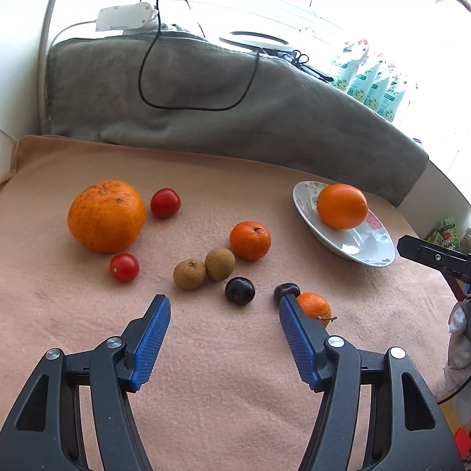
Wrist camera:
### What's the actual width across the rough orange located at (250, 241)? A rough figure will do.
40 mm.

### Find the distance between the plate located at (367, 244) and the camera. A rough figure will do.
287 mm.

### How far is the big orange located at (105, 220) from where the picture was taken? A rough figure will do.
158 mm.

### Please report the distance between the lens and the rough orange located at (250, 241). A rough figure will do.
205 mm.

